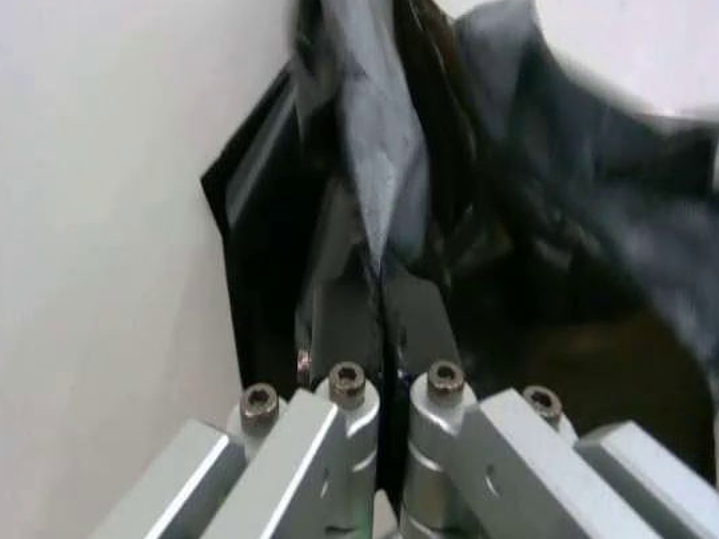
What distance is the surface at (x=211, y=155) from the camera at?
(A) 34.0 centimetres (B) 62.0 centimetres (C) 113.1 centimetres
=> (A)
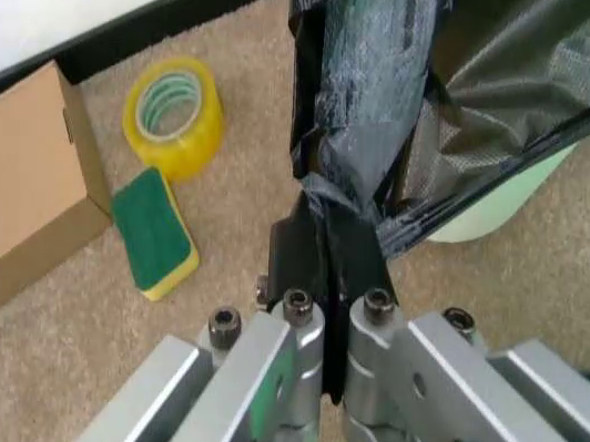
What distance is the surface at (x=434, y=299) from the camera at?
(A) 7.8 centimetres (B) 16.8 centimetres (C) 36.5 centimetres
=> (C)
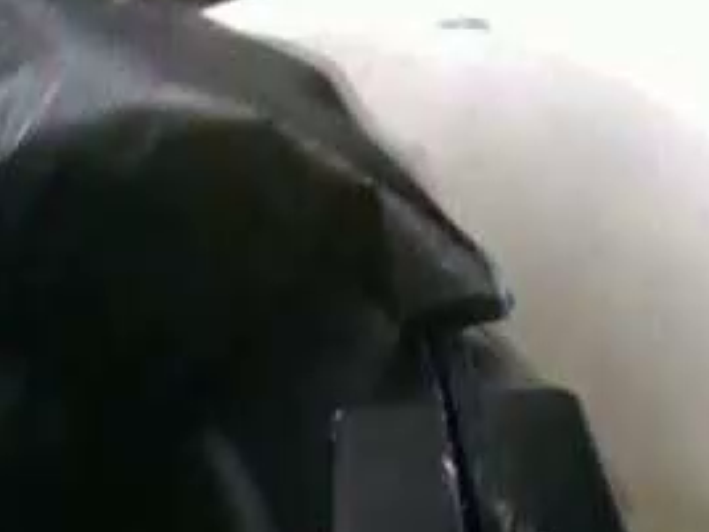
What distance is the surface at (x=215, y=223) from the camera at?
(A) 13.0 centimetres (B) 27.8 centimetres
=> (A)
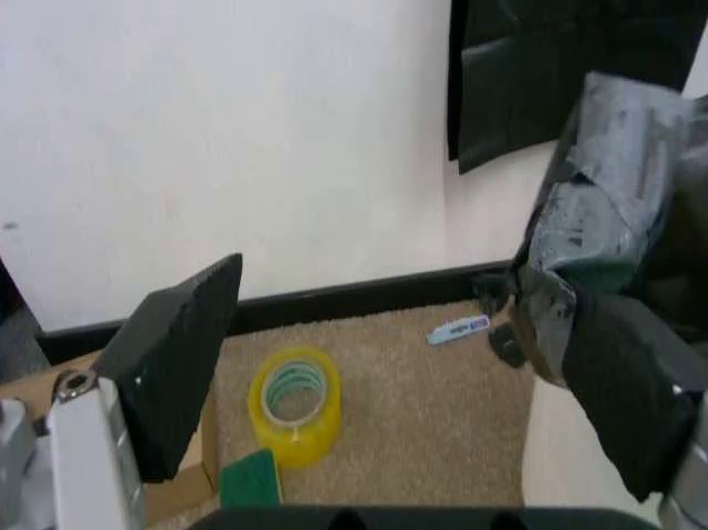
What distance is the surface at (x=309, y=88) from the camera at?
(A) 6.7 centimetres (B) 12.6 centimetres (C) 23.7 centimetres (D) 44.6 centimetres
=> (D)
